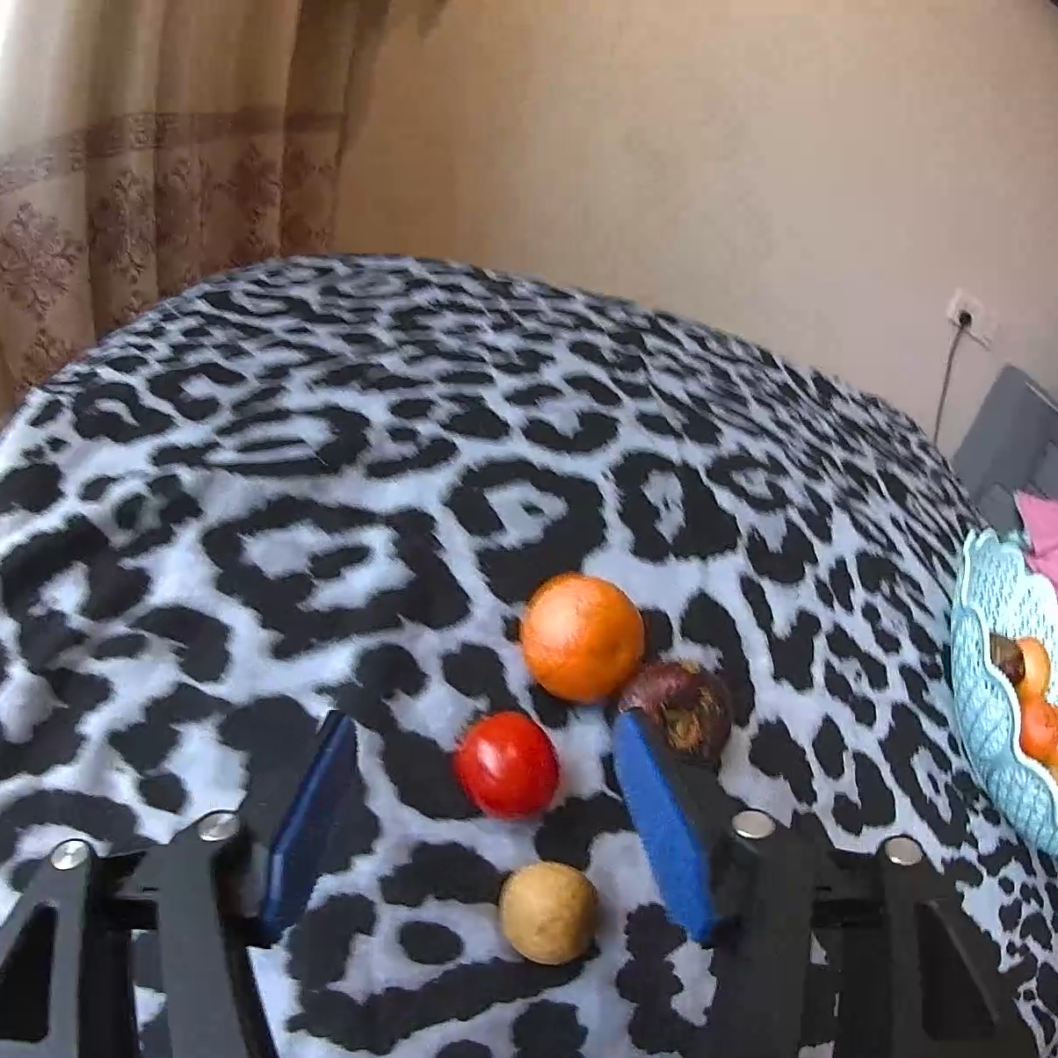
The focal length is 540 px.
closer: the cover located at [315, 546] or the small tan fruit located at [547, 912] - The small tan fruit
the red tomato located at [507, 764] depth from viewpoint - 5.3in
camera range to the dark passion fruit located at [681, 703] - 5.9in
